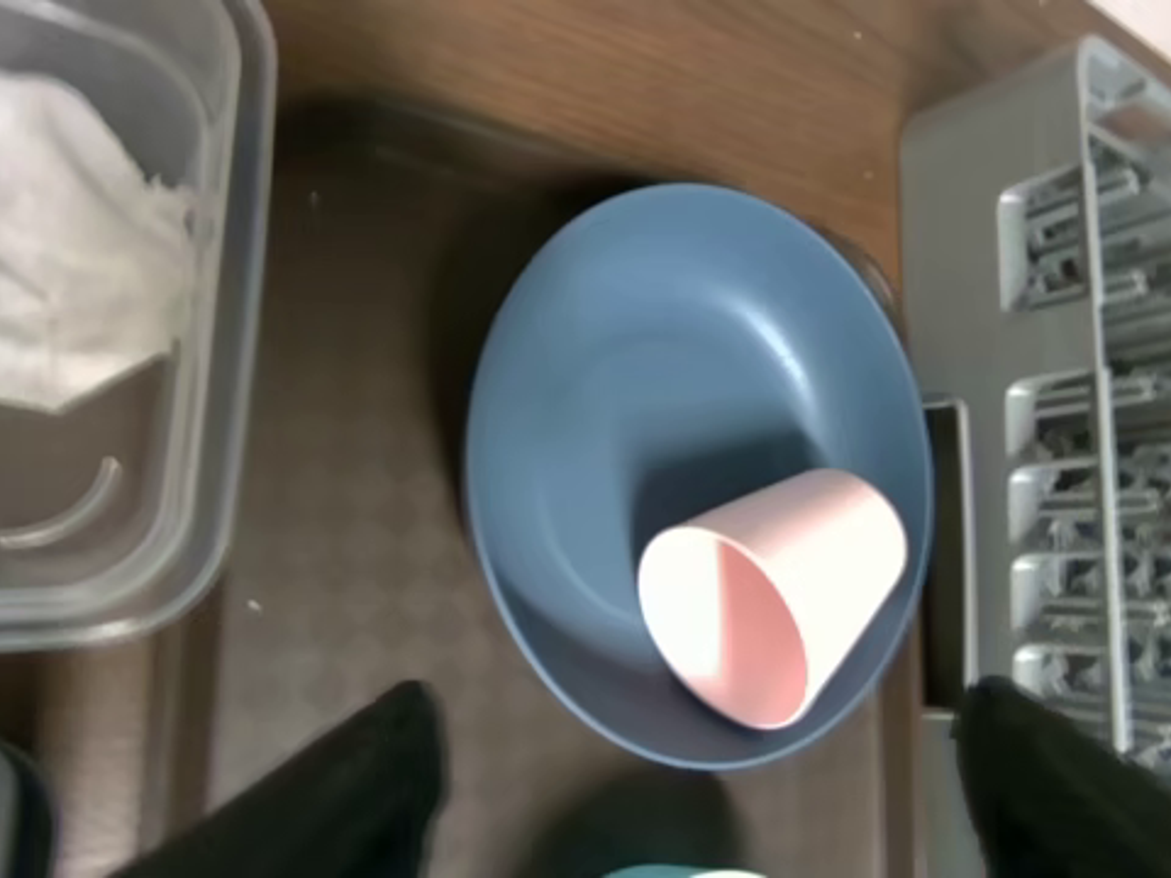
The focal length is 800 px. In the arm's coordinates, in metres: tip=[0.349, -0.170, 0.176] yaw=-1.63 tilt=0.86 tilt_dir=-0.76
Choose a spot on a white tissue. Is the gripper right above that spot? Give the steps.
White tissue: pixel (50, 252)
Going straight down, the gripper lands at: (324, 624)
Offset right in the picture ≈ -0.073 m
Offset up in the picture ≈ 0.079 m
Picture right, in the arm's axes = (cos(yaw), sin(yaw)) = (cos(-1.63), sin(-1.63)) = (-0.059, -0.998)
Picture up, in the arm's axes = (-sin(yaw), cos(yaw)) = (0.998, -0.059)
Move = offset right × picture right + offset up × picture up = -0.073 × (-0.059, -0.998) + 0.079 × (0.998, -0.059) = (0.083, 0.068) m
New position = tip + move = (0.349, -0.170) + (0.083, 0.068) = (0.432, -0.102) m
Distance to move = √(0.083² + 0.068²) = 0.107 m
Lined up (within 0.02 m)? 0.107 ≥ 0.02, so no
